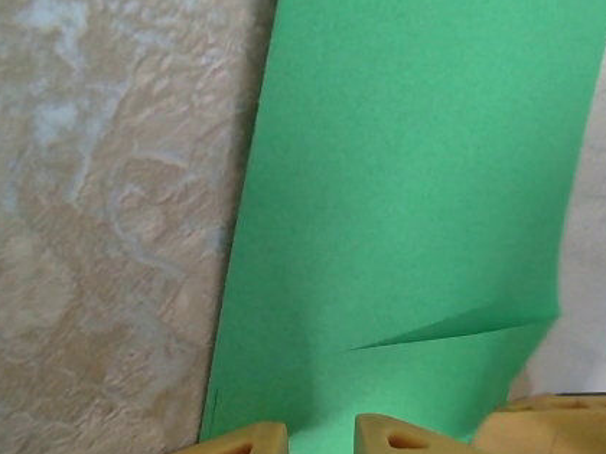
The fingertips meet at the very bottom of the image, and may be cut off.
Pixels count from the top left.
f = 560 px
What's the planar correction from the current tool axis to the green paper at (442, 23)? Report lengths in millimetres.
The gripper should go 21 mm to the right and 63 mm up.
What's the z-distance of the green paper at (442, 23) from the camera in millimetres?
It's about 92 mm away.
